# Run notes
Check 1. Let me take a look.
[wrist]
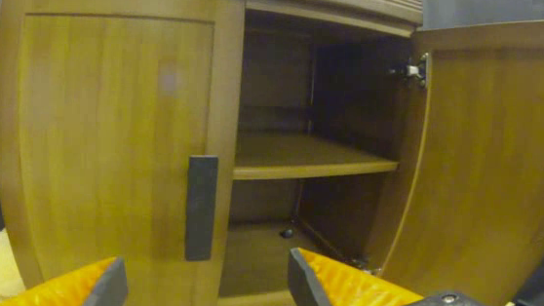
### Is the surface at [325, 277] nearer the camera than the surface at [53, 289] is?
No.

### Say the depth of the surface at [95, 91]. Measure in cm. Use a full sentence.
The estimated depth of the surface at [95, 91] from the camera is 16.6 centimetres.

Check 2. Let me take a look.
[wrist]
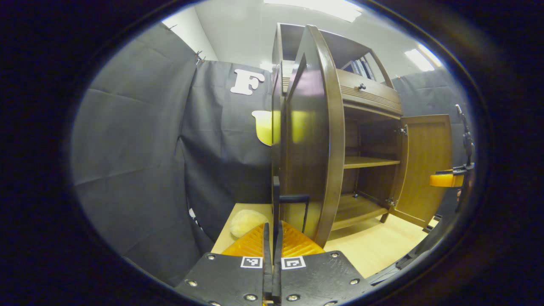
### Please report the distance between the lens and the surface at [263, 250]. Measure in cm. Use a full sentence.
The depth of the surface at [263, 250] is 7.9 centimetres.

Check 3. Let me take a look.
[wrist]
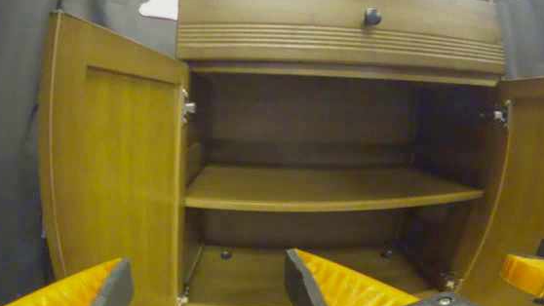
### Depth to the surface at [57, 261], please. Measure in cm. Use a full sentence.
The distance from the camera to the surface at [57, 261] is 16.2 centimetres.

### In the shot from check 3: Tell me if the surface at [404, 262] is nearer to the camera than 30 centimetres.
No.

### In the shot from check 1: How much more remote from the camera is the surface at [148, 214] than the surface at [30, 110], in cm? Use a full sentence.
With the surface at [30, 110] set to zero depth, the surface at [148, 214] sits at 5.3 centimetres.

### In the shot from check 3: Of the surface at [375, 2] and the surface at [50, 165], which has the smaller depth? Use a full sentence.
Measured from the camera, the closer of the surface at [375, 2] and the surface at [50, 165] is the surface at [50, 165].

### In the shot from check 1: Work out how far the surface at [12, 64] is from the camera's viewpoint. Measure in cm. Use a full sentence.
As far as I can tell, the surface at [12, 64] is 13.8 centimetres from the camera.

